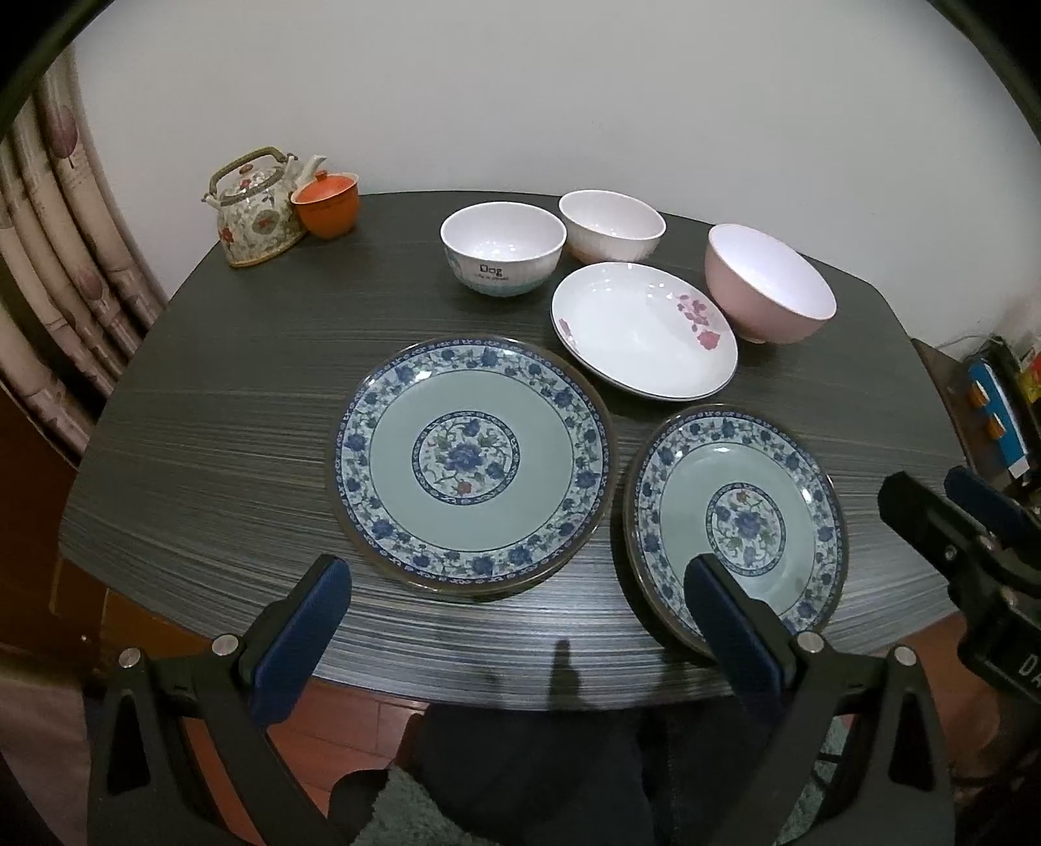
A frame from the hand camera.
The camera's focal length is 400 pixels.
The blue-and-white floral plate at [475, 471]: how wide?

roughly 0.188 meters

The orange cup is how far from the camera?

roughly 0.363 meters

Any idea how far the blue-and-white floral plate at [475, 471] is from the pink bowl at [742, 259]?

roughly 0.368 meters

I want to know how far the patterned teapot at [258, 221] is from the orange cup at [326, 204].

roughly 0.097 meters

